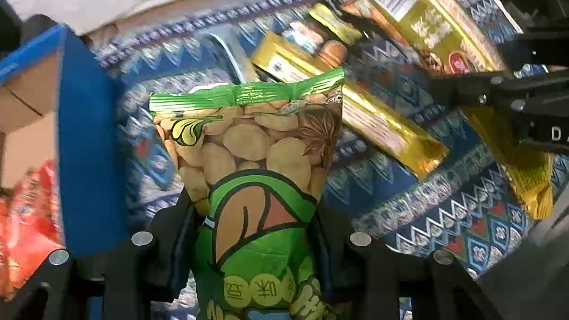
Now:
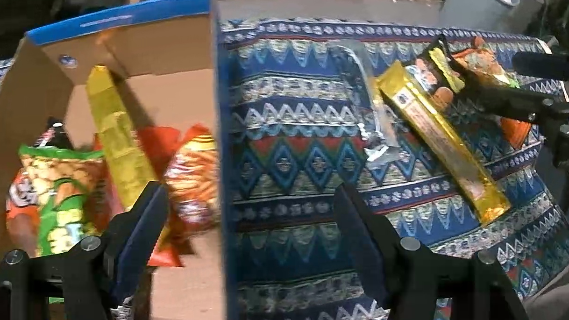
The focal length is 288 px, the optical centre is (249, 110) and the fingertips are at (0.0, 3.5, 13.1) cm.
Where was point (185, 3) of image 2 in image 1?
[46, 44]
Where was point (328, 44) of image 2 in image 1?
[198, 37]
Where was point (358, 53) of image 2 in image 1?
[226, 36]
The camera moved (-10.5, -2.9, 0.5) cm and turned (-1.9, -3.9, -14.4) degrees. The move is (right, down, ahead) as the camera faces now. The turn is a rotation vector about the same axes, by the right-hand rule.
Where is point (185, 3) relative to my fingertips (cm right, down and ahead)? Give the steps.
Match in image 1: (46, 44)
Lens distortion: too large to triangulate
Estimated depth ≈ 23.9 cm
Right of the camera ≈ -5.6 cm
Down from the camera ≈ -9.5 cm
Offset = (right, down, depth) - fingertips = (-5.6, -9.5, 23.9) - (0.0, 3.5, 13.1) = (-5.6, -13.0, 10.8) cm
Between the fingers? no
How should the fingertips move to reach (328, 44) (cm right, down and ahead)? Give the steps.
Match in image 1: (198, 37)
Lens distortion: small
Corrected for the turn = (198, 37) rotated by (1.9, 3.9, 14.4) degrees = (238, 19)
Disparity in x = 238 - 328 = -90 px
Pixels from centre = 238 - 249 = -11 px
Depth = (focal length × move right - pixels from centre × move ahead) / disparity = (288 × (-10.5) - (-11) × 0.5) / (-90) = (-3024 - (-5.5)) / (-90) = -3018.5 / (-90) = 33.5 cm
Right of the camera ≈ 9.6 cm
Down from the camera ≈ -8.0 cm
Offset = (right, down, depth) - fingertips = (9.6, -8.0, 33.5) - (0.0, 3.5, 13.1) = (9.6, -11.5, 20.4) cm
Between the fingers? no
